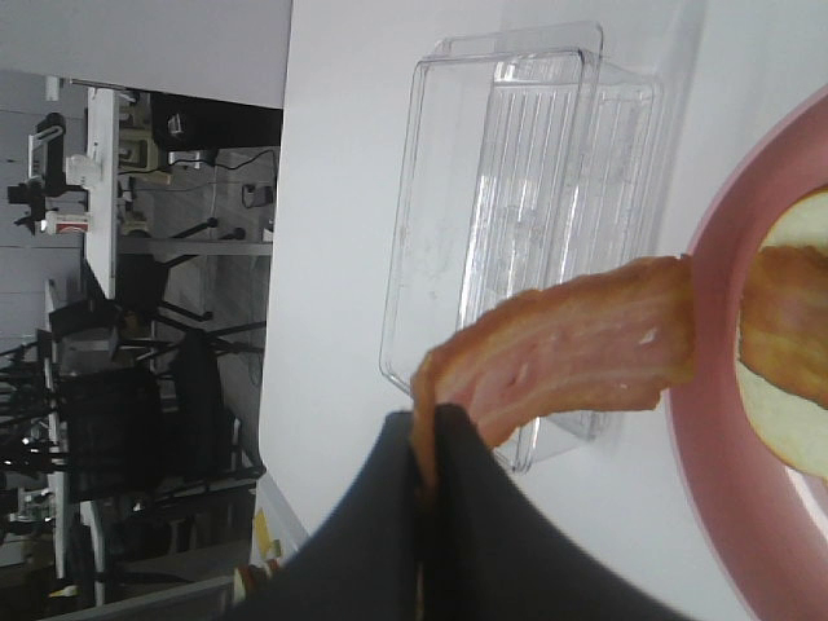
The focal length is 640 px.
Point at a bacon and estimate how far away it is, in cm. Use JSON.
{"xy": [783, 324], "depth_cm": 20.6}
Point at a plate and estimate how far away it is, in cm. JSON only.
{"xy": [763, 511], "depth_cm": 23.0}
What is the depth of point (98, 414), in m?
2.545
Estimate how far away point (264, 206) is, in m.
2.948
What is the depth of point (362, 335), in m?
0.524
